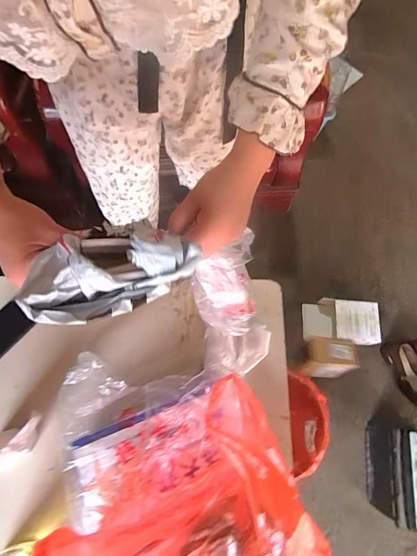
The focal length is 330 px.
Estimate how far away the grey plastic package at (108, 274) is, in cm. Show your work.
Edges: (17, 291), (199, 262)
Real size ≈ 15.0 cm
Apparent size = √((199 - 17)² + (291 - 262)²) = 184 px
Depth = focal length × real size / apparent size = 330 × 15.0 / 184 = 26.9 cm
